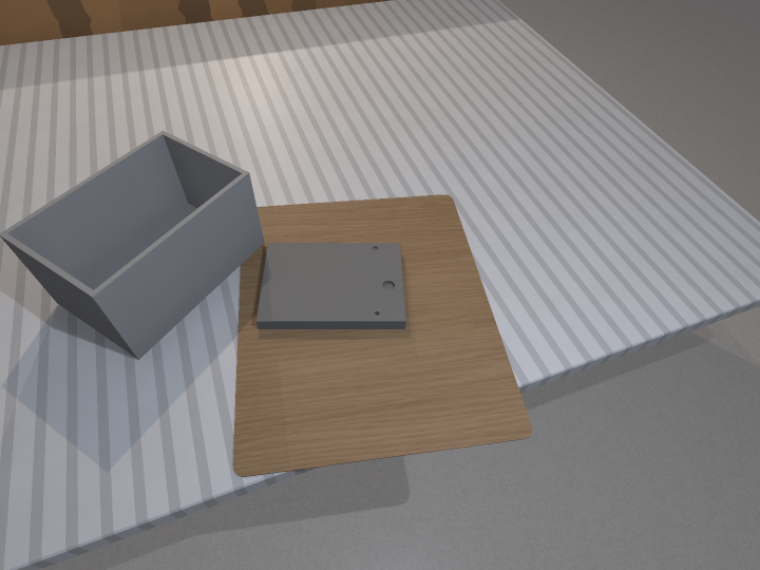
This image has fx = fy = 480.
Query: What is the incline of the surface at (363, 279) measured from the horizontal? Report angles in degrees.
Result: 0
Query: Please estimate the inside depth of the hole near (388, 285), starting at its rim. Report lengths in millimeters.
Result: 5
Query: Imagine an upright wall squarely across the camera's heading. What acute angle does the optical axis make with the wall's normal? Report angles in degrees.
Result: 53
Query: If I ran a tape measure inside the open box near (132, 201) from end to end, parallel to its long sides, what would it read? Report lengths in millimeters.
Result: 219
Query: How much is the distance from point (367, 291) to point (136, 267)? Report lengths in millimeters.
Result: 273
